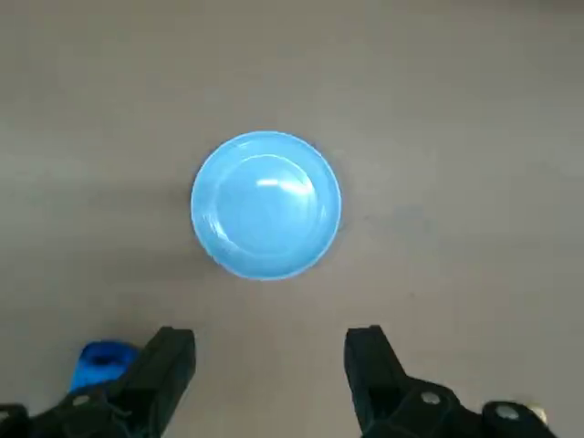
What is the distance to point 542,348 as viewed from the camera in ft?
1.827

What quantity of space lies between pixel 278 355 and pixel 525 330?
388 mm

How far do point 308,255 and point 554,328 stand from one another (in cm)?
41.6

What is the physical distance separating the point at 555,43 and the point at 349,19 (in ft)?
0.981

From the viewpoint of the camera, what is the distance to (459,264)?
52.8 centimetres

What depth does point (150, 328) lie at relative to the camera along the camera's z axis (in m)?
0.496

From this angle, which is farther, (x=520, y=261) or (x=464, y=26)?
(x=520, y=261)

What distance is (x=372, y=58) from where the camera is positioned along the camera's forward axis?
48.3 cm

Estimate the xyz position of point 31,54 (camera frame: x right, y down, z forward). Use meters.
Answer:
(-0.335, -0.214, 0.445)

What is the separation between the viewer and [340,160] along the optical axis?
0.495 m

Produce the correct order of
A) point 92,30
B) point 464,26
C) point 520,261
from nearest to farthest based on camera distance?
1. point 92,30
2. point 464,26
3. point 520,261

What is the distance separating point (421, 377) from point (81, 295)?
0.513 metres

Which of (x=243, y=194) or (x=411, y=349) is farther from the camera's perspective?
(x=411, y=349)

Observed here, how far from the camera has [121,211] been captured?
1.562ft

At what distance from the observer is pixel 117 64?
0.456 metres

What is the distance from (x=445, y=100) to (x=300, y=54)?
0.215 m

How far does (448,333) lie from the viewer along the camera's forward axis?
1.769 ft

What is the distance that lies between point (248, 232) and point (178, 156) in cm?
13.9

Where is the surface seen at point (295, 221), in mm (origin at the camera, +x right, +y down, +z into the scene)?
(1, -2, 492)

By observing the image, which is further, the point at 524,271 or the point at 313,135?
the point at 524,271

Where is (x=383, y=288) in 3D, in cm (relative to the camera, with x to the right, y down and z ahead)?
(13.1, 9.8, 52.2)

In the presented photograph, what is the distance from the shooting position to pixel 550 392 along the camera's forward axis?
1.863ft

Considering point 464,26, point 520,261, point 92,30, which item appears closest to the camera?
point 92,30
